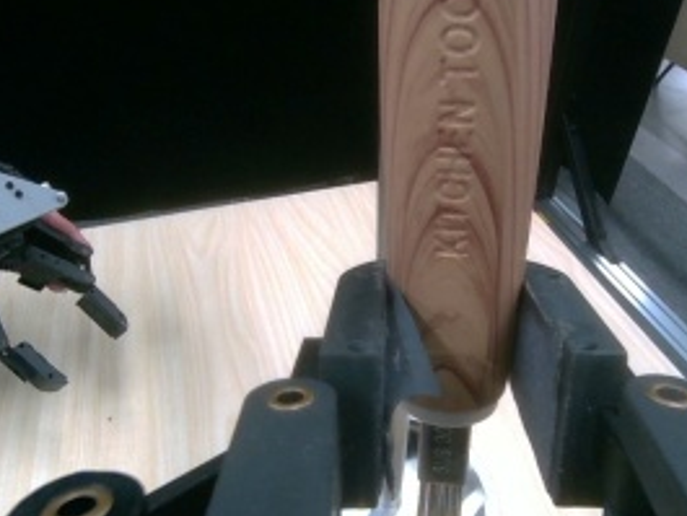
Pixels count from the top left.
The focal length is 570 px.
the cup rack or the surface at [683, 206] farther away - not in frame
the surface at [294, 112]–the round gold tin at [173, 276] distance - not found
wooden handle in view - yes
